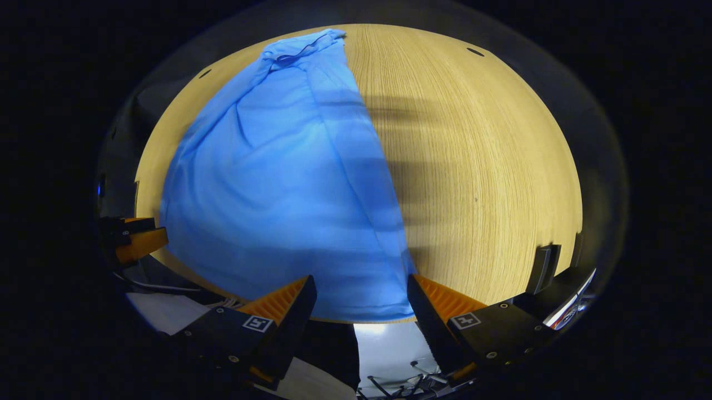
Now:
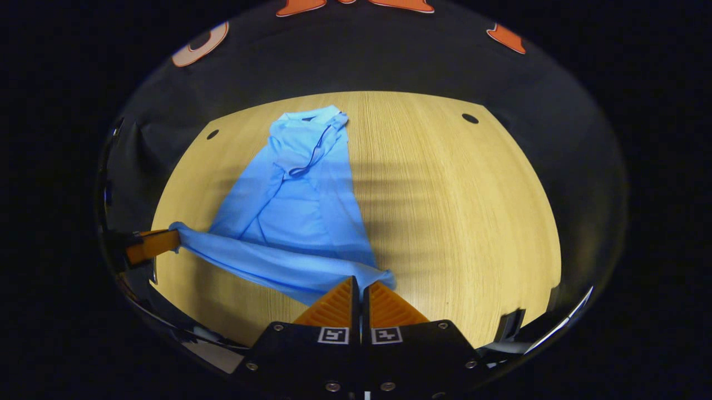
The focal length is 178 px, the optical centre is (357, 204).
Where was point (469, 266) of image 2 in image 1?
[493, 156]
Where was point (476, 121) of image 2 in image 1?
[482, 55]
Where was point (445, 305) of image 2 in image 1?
[472, 201]
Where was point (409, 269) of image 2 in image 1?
[419, 140]
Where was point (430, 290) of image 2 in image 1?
[450, 173]
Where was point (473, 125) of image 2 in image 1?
[479, 57]
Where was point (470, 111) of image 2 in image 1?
[474, 48]
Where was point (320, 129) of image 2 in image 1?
[315, 39]
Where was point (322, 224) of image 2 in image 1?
[308, 95]
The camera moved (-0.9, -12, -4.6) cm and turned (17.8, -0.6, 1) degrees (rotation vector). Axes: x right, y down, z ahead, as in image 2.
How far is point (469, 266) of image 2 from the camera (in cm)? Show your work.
Same point in image 1: (493, 156)
Lens distortion: too large to triangulate
Depth: about 21.0 cm
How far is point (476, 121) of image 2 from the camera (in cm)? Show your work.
Same point in image 1: (482, 55)
Lens distortion: too large to triangulate
Depth: about 40.0 cm
